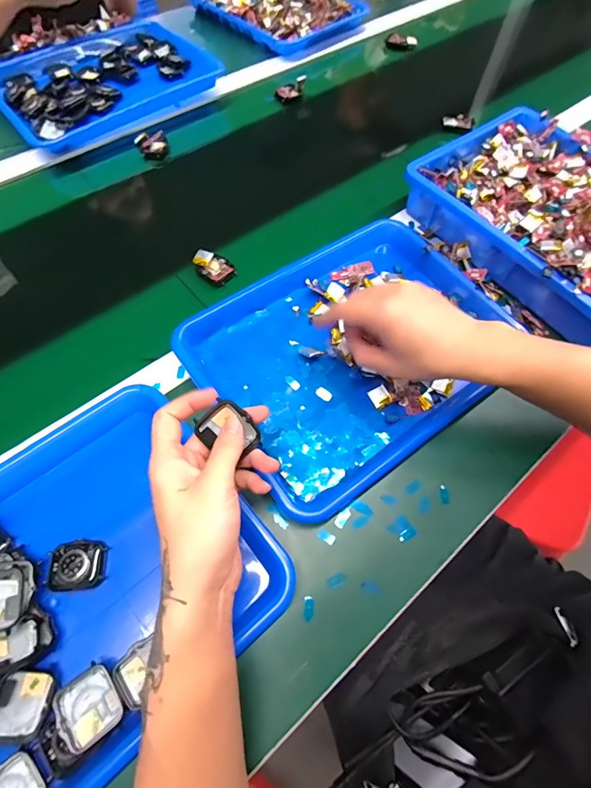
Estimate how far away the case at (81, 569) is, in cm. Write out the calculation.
Opposite edges: (49, 566), (105, 566)
True size ≈ 4.7 cm
Size in pixels = 105 - 49 = 56 px
Focal length ≈ 380 px
Distance from the camera = focal length · true size / size in pixels = 380 · 4.7 / 56 = 31.9 cm
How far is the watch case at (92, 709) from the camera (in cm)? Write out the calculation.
Opposite edges: (57, 734), (117, 691)
True size ≈ 5.3 cm
Size in pixels = √((117 - 57)² + (734 - 691)²) = 74 px
Distance from the camera = focal length · true size / size in pixels = 380 · 5.3 / 74 = 27.2 cm
